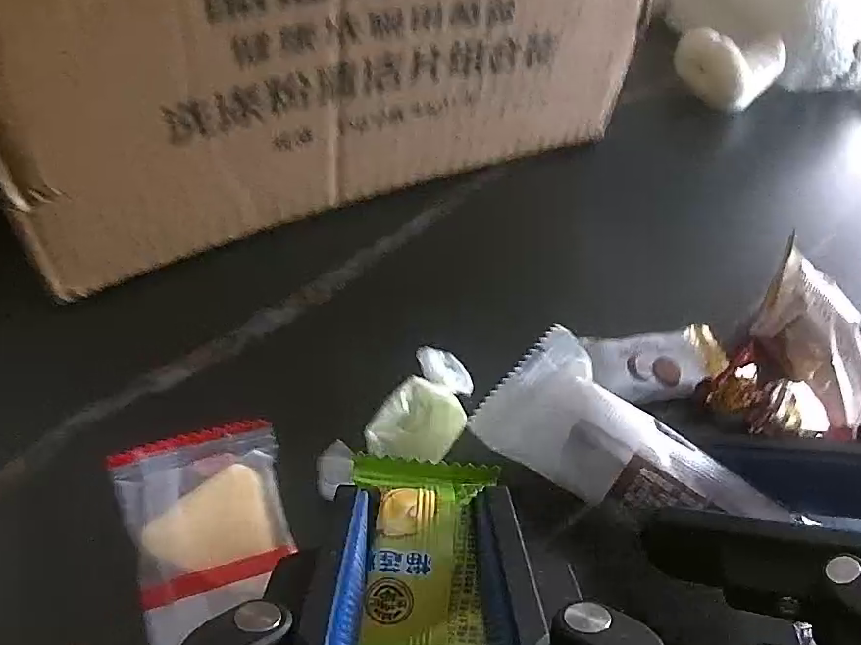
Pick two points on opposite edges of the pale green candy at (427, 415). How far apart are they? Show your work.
True span: about 2.1 cm
Endpoints: (392, 391), (459, 437)
Apparent span = sqrt((459 - 392)^2 + (437 - 391)^2) = 81 px
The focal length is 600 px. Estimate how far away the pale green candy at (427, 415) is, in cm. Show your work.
Depth = focal length * true span / apparent span = 600 * 2.1 / 81 = 15.6 cm
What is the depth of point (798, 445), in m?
0.118
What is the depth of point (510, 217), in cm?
21.5
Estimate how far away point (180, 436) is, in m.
0.146
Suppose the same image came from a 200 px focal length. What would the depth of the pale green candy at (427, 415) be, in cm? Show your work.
Depth = focal length * true span / apparent span = 200 * 2.1 / 81 = 5.2 cm
